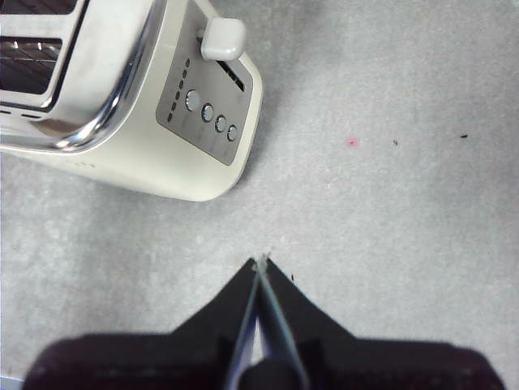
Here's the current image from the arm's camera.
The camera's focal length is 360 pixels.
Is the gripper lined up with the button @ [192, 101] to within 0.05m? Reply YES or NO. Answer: NO.
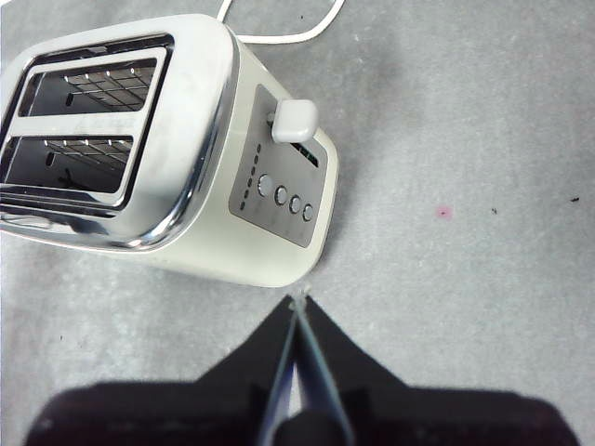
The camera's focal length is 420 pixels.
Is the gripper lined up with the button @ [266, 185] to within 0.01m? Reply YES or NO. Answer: NO.
